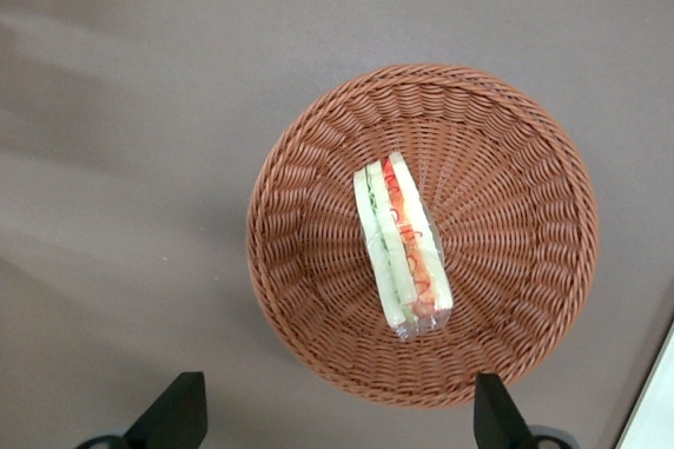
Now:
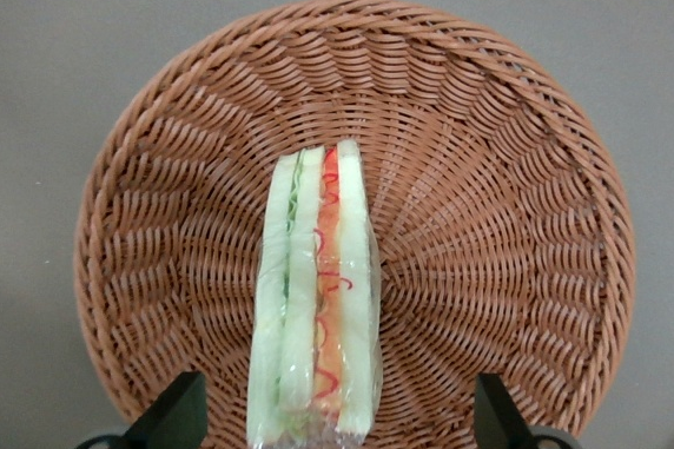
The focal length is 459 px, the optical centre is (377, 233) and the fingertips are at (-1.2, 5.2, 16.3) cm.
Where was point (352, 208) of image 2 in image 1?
[410, 191]
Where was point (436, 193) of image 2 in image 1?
[456, 171]
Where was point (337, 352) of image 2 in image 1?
[424, 268]
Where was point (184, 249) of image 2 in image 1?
[303, 247]
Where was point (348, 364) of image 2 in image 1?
[432, 273]
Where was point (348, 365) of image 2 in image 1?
[432, 274]
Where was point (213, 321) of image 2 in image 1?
[332, 289]
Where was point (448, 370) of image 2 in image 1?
[492, 286]
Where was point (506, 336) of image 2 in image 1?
[525, 254]
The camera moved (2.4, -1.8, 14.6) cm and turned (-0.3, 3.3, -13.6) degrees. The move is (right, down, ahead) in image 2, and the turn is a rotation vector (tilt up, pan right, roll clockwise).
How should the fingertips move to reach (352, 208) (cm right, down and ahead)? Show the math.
In image 1: (410, 191)
Lens distortion: small
Corrected for the turn = (410, 191) rotated by (0.3, -3.3, 13.6) degrees = (393, 195)
Disparity in x = 393 − 352 = 41 px
Pixels from centre = 393 − 377 = 16 px
Depth = (focal length × move right − pixels from centre × move ahead) ÷ disparity = (459 × 2.4 − 16 × 14.6) ÷ 41 = (1101.6 − 233.6) ÷ 41 = 868 ÷ 41 = 21.2 cm
Right of the camera = (x − centre x) × depth ÷ focal length = (352 − 377) × 21.2 ÷ 459 = -1.2 cm
Down from the camera = (y − centre y) × depth ÷ focal length = (208 − 233) × 21.2 ÷ 459 = -1.2 cm
From the fingertips = (right, down, depth) − fingertips = (-1.2, -1.2, 21.2) − (-1.2, 5.2, 16.3) = (0.0, -6.4, 4.9) cm
Would closing now pinch that exact spot? no
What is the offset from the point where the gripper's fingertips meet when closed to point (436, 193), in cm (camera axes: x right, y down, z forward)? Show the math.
In image 1: (456, 171)
Lens distortion: small
Corrected for the turn = (456, 171) rotated by (0.3, -3.3, 13.6) degrees = (442, 186)
Disparity in y = 186 − 193 = -7 px, too small to triangulate
Depth ≈ 27.2 cm
Right of the camera = (x − centre x) × depth ÷ focal length = (436 − 377) × 27.2 ÷ 459 = 3.5 cm
Down from the camera = (y − centre y) × depth ÷ focal length = (193 − 233) × 27.2 ÷ 459 = -2.4 cm
From the fingertips = (right, down, depth) − fingertips = (3.5, -2.4, 27.2) − (-1.2, 5.2, 16.3) = (4.7, -7.6, 10.9) cm
Would closing now pinch that exact spot? no
